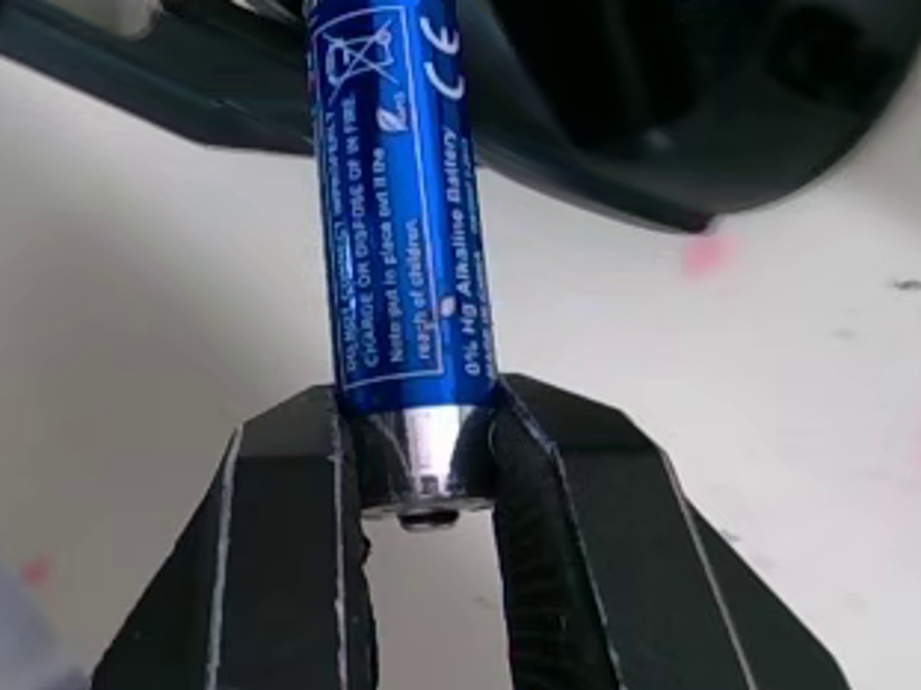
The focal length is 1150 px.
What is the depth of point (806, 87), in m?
0.130
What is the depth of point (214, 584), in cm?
6.9
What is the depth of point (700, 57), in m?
0.127
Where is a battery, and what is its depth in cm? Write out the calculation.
Location: (398, 211)
Opposite edges: (323, 251), (479, 234)
Size in pixels = sqrt((479 - 323)^2 + (251 - 234)^2) = 157 px
Actual size: about 1.4 cm
Depth = focal length * actual size / size in pixels = 1150 * 1.4 / 157 = 10.3 cm
